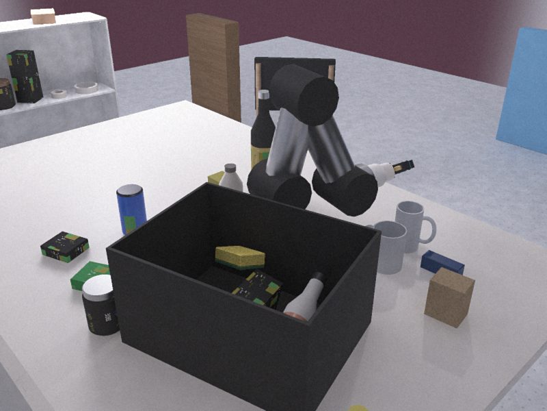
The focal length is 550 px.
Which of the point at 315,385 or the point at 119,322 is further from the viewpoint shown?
the point at 119,322

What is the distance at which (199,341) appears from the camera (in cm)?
93.8

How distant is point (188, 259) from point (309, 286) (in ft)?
0.96

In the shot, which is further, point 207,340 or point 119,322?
point 119,322

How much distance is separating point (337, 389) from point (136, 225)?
679mm

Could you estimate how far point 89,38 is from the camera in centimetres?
230.6

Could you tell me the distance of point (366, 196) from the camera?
1.29m

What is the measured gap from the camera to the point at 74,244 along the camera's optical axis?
1319 mm

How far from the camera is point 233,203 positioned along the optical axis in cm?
116.8

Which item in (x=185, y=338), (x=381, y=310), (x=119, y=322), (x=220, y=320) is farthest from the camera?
(x=381, y=310)

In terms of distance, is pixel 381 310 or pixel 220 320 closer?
pixel 220 320

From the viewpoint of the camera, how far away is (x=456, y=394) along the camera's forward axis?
960 millimetres

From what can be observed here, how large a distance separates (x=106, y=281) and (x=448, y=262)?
0.75 metres

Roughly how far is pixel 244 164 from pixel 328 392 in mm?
965

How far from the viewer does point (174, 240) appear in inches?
44.36

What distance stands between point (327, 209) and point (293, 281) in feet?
1.32

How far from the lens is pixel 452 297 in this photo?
1.08 meters

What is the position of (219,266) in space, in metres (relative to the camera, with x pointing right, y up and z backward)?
(-0.125, -0.141, -1.275)

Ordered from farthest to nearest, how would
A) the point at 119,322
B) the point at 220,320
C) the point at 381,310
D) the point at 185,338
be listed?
the point at 381,310 → the point at 119,322 → the point at 185,338 → the point at 220,320

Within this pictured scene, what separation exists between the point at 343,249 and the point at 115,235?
64.1 centimetres

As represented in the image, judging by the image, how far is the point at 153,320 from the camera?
982mm

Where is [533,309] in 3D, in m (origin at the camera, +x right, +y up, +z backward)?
(0.551, -0.221, -1.158)

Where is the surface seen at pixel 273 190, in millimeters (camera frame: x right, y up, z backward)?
(1, 35, -1230)
